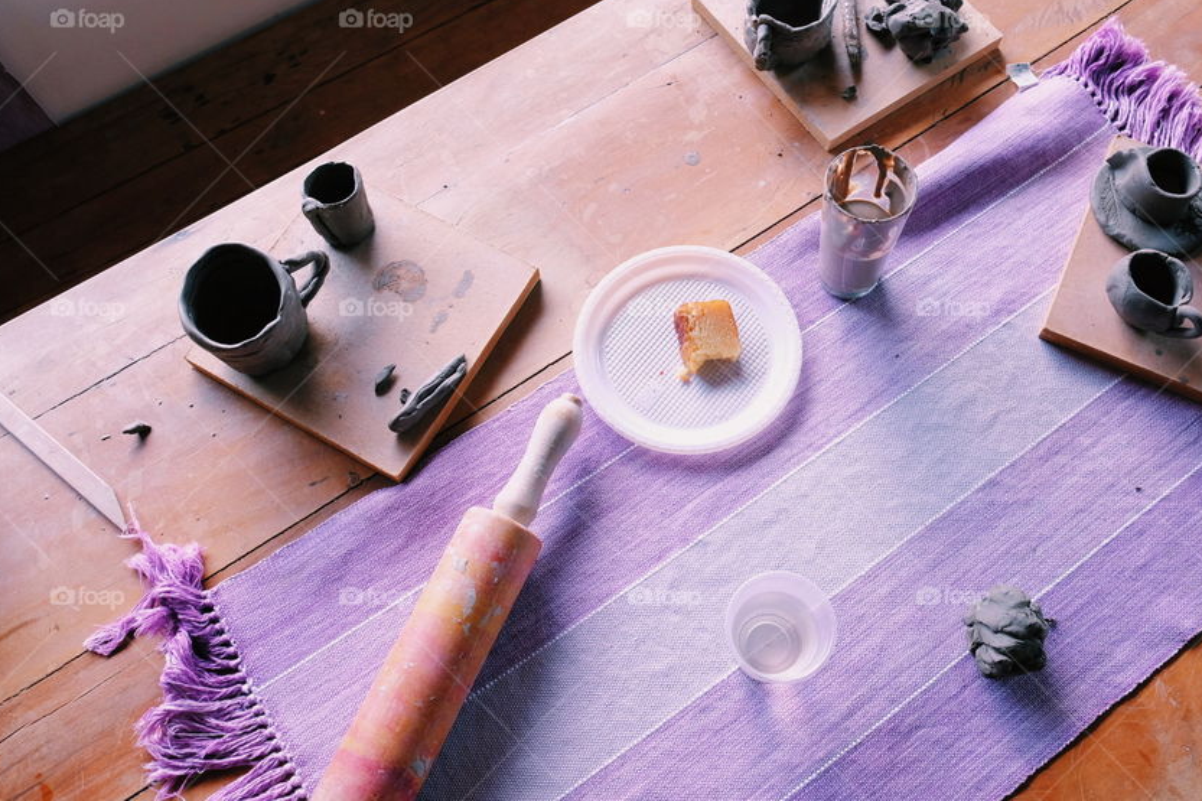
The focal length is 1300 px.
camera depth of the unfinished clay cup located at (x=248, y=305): 87.6 cm.
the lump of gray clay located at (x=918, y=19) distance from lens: 94.7 cm.
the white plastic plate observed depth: 89.8 cm.
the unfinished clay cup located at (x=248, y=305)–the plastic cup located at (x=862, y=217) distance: 42.5 cm.
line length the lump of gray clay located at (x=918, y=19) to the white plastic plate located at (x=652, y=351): 31.5 cm.
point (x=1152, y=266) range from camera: 87.8 cm.
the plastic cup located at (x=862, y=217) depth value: 90.3 cm.
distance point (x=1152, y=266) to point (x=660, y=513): 37.2 cm.
